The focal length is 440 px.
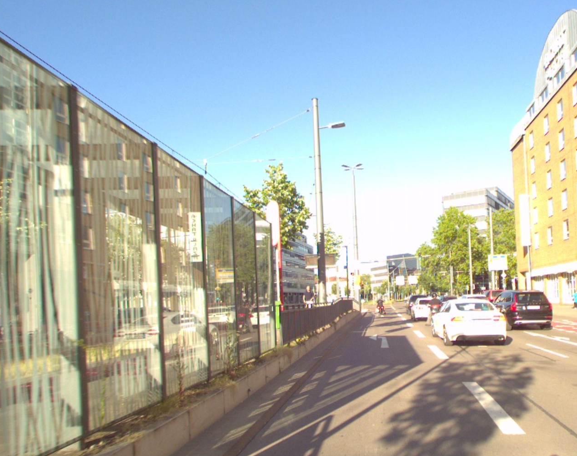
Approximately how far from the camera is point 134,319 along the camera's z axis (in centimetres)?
446

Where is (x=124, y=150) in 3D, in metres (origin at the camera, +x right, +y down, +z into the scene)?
(-1.46, -0.68, 4.63)

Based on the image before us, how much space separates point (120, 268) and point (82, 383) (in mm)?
1013

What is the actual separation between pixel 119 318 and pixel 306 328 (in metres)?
8.58

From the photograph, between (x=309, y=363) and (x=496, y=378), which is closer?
(x=496, y=378)

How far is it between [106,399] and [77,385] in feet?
0.88

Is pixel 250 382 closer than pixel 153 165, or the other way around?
pixel 153 165

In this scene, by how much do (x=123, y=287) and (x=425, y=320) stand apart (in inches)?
984

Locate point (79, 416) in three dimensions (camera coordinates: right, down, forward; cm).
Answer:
(-153, 140, 348)

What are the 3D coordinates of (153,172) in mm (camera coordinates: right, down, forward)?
(-1302, -517, 4943)

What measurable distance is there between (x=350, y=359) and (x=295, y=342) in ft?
4.71

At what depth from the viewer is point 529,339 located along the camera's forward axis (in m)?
13.7

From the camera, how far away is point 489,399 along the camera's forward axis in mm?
5799

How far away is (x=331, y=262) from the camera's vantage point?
24.1m

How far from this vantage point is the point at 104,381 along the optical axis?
141 inches

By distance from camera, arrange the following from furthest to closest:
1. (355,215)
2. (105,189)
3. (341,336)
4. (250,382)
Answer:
1. (355,215)
2. (341,336)
3. (250,382)
4. (105,189)

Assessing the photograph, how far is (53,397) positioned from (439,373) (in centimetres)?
682

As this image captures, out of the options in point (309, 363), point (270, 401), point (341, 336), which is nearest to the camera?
point (270, 401)

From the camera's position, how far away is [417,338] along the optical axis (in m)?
15.3

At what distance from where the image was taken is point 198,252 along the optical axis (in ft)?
19.6

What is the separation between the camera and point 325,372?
877 centimetres

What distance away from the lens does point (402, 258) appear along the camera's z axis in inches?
1868

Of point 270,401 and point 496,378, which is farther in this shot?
point 496,378
